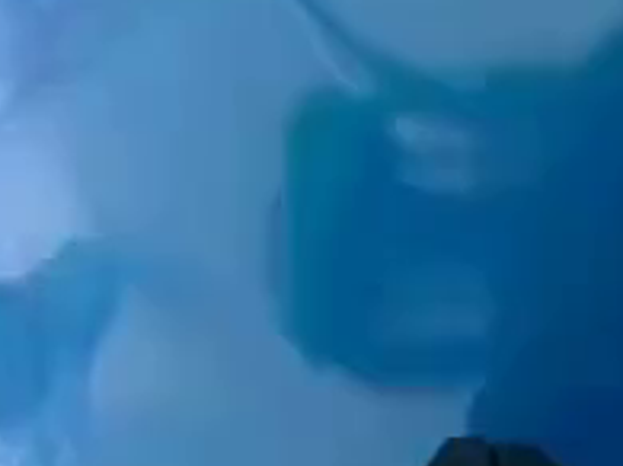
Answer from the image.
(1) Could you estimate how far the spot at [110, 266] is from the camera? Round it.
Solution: Around 12 cm.
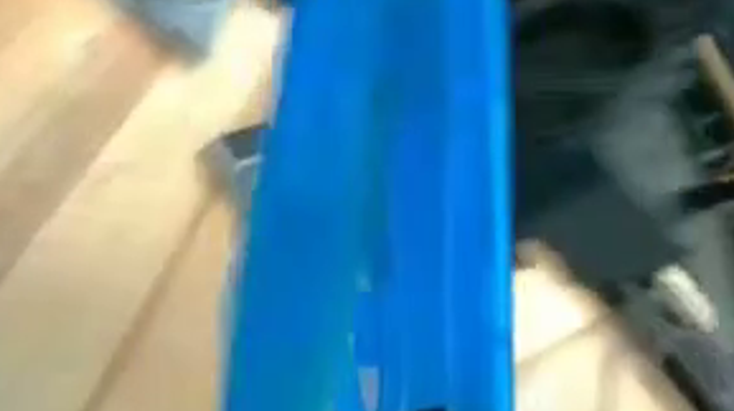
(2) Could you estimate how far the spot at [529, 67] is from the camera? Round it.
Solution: Around 22 cm.
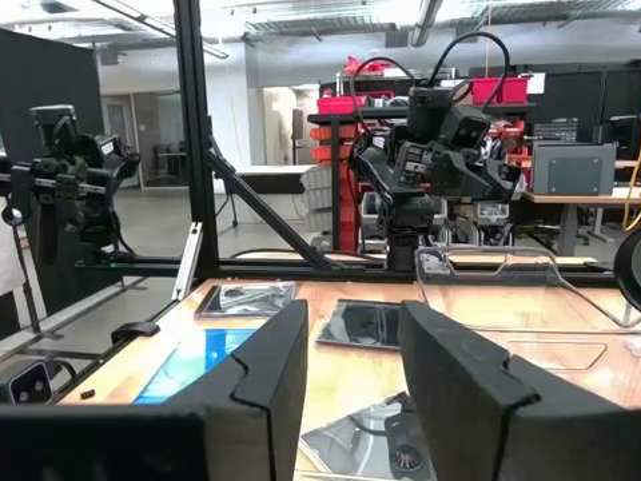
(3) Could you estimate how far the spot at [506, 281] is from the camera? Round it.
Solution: Around 71 cm.
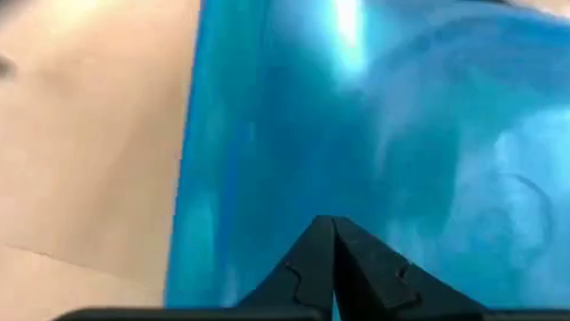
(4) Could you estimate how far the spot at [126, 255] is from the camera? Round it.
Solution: Around 15 cm.
